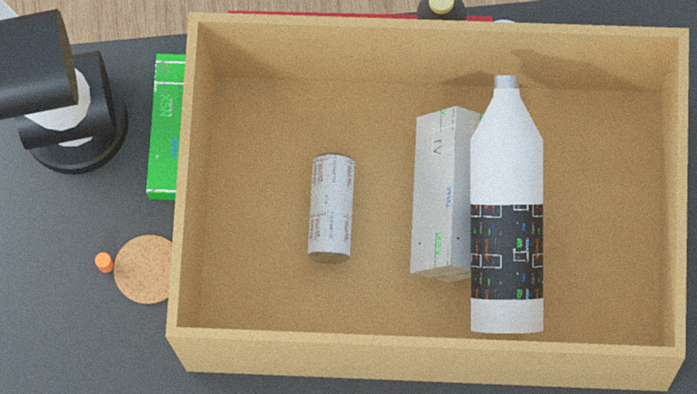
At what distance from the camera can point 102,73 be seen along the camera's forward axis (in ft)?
9.125

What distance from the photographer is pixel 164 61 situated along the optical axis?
9.461 ft

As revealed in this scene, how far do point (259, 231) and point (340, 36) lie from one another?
0.290m

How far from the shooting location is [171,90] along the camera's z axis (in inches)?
113.11

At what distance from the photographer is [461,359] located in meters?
2.648

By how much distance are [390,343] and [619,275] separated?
0.380m

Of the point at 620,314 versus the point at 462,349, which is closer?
the point at 462,349

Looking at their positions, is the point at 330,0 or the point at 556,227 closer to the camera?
the point at 556,227

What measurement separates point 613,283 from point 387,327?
0.290 m

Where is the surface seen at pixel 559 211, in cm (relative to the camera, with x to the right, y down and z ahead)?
(26.8, 1.8, 284.2)

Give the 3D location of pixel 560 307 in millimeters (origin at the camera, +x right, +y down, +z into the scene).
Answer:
(266, 139, 2810)

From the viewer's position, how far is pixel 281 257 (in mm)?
2841

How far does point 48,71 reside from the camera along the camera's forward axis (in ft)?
7.719

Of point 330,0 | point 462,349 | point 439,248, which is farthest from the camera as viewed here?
point 330,0

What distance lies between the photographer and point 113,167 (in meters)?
2.884

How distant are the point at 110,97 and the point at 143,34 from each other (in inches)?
35.37

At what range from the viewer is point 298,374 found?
2.795 m
